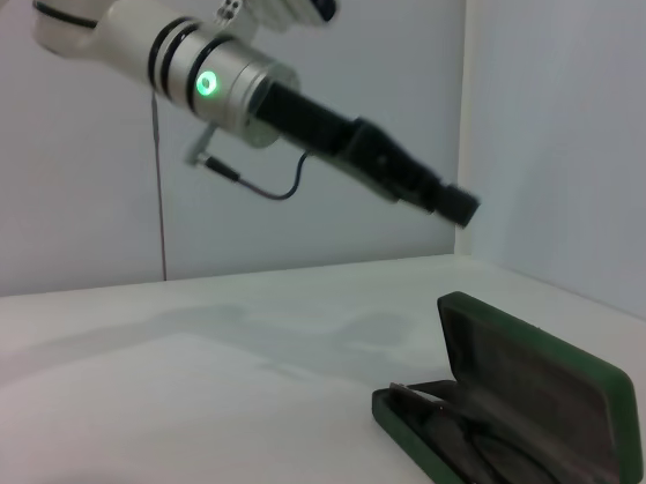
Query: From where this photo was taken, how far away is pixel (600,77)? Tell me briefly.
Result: Roughly 73.5 centimeters from the viewpoint.
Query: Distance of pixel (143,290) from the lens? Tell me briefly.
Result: About 78.8 centimeters.
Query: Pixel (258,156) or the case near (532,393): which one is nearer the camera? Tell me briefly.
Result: The case near (532,393), it seems.
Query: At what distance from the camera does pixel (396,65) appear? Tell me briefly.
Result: About 89.1 centimeters from the camera.
